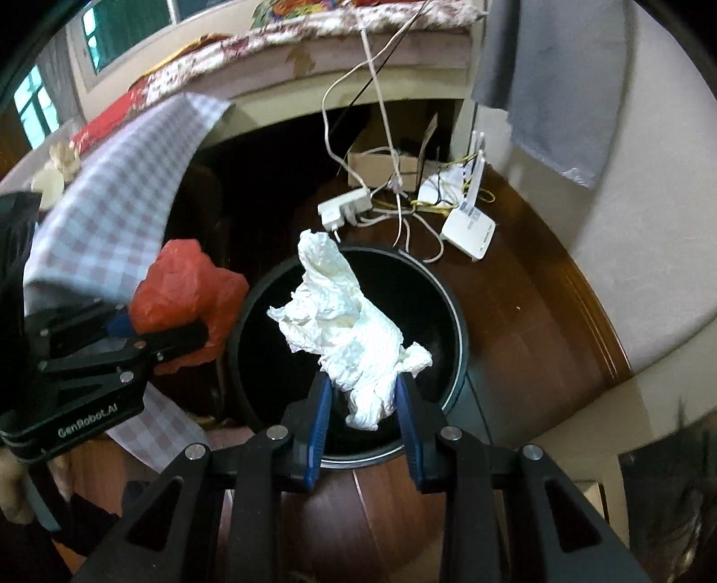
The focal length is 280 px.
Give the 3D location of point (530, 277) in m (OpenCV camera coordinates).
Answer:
(0.396, -0.072, 0.555)

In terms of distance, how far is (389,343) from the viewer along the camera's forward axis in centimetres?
12.2

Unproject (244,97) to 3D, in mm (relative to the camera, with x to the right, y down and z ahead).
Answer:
(-264, -473, 441)

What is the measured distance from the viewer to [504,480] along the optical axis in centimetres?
6.0

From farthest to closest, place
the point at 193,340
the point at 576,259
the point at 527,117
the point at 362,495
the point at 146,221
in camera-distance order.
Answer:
1. the point at 576,259
2. the point at 362,495
3. the point at 527,117
4. the point at 146,221
5. the point at 193,340

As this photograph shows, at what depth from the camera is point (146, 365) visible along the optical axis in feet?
0.326

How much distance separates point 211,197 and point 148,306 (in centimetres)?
58.5

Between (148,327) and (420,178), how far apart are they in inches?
29.87

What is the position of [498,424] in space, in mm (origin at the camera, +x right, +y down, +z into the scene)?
(243, 207, 415)

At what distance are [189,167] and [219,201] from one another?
0.141m

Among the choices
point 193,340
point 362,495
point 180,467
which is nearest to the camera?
point 180,467

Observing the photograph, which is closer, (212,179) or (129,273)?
(129,273)

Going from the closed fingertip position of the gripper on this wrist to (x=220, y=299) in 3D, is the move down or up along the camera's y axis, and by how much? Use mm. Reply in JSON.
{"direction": "up", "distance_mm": 41}

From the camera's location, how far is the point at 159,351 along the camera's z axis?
11.0 cm

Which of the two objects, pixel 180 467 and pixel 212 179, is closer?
pixel 180 467

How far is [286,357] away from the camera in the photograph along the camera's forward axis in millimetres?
366

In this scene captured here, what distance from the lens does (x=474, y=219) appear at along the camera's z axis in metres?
0.604

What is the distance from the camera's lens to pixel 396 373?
122 mm

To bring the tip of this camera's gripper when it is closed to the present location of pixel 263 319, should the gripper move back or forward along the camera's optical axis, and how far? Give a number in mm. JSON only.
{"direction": "forward", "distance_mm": 182}

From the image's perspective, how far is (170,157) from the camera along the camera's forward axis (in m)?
0.293

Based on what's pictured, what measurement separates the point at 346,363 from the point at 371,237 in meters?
0.569

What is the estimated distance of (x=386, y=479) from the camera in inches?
15.46

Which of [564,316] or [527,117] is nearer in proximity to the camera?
[527,117]

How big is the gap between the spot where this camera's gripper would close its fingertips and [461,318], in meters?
0.163

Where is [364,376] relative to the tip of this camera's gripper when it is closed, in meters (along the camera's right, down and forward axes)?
(0.000, -0.006, -0.010)

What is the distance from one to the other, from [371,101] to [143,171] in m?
0.546

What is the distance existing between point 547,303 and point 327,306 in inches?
23.40
